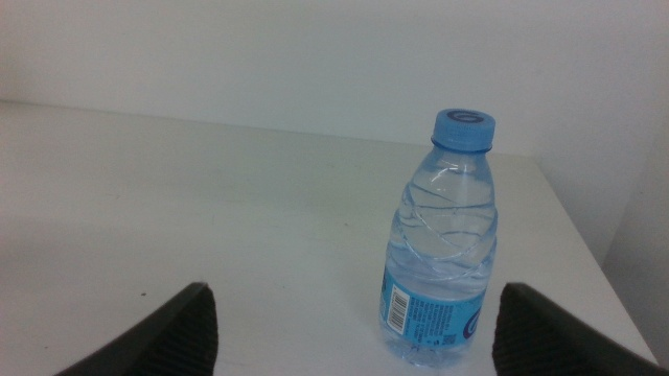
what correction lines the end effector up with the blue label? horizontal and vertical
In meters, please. The lateral and vertical move bringing the gripper in line with the blue label is 0.05 metres right and 0.10 metres down.
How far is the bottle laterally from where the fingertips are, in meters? The sideways correction needed to align the end effector with the bottle is 0.05 metres right.
